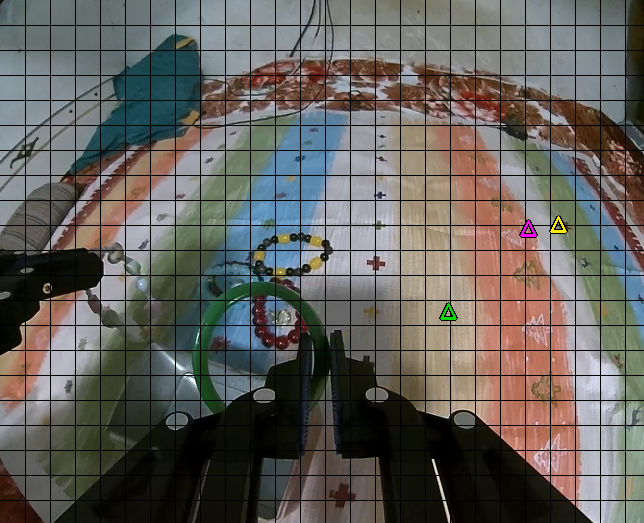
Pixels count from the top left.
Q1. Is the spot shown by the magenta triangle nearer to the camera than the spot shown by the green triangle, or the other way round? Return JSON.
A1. {"value": "spot shown by the green triangle"}

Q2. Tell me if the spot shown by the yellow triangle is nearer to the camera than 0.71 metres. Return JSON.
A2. {"value": true}

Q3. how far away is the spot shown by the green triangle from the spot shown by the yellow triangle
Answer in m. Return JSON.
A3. {"value_m": 0.286}

